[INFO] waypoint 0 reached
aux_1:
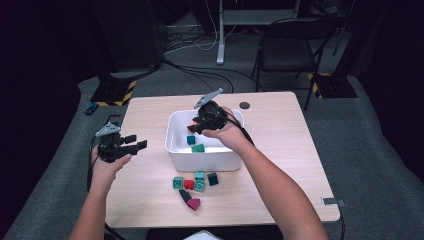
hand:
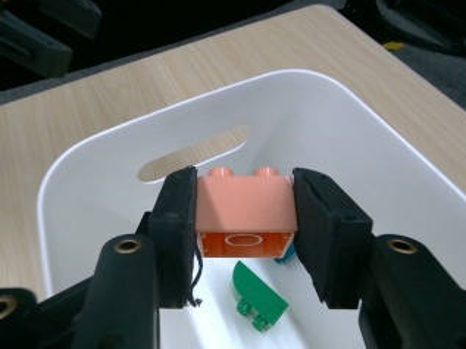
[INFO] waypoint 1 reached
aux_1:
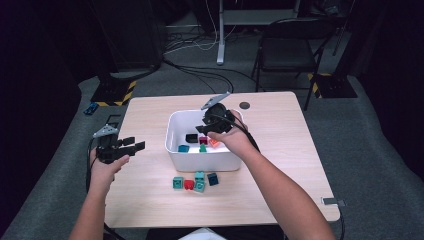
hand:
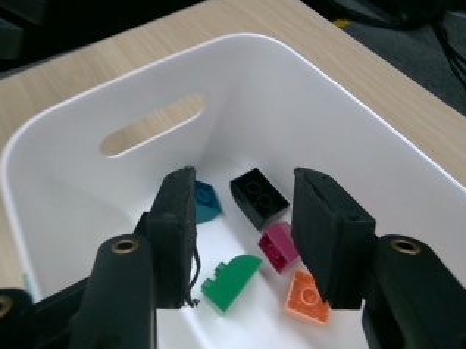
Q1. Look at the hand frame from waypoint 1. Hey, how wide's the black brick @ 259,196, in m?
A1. About 0.046 m.

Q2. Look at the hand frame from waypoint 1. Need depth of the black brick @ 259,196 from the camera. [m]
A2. Depth: 0.283 m.

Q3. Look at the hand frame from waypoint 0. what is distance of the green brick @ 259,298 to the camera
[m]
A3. It's 0.228 m away.

